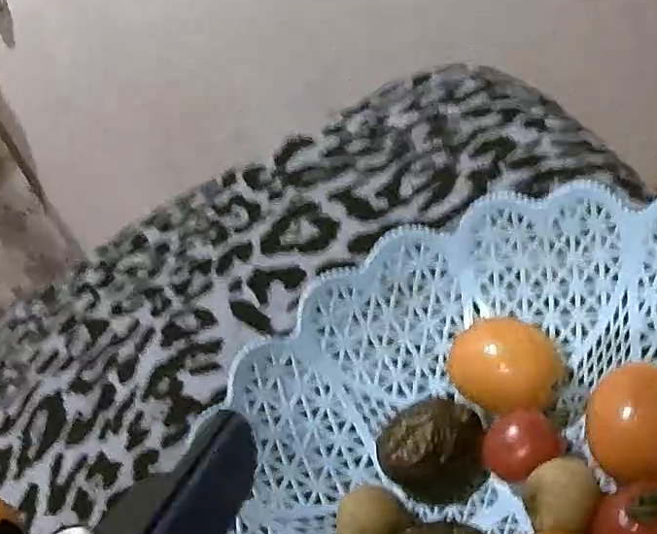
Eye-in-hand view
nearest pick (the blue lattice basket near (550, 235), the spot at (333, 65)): The blue lattice basket near (550, 235).
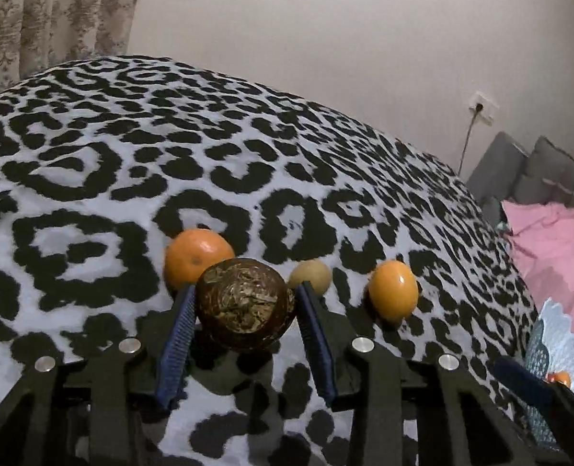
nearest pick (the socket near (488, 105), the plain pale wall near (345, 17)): The plain pale wall.
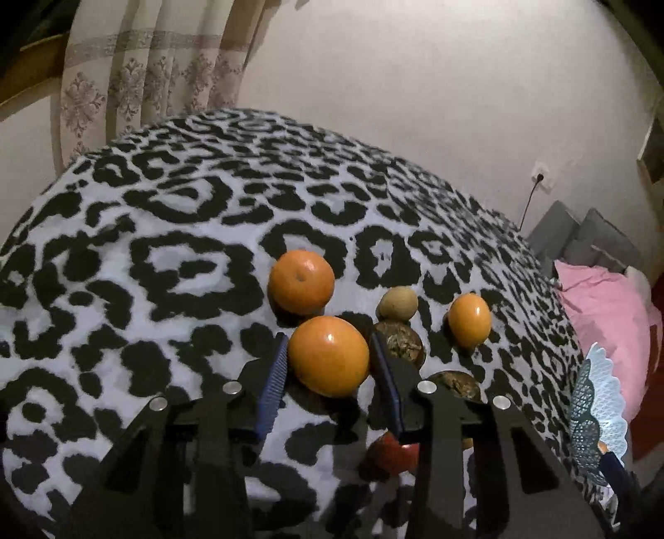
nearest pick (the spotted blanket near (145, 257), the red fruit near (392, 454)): The red fruit.
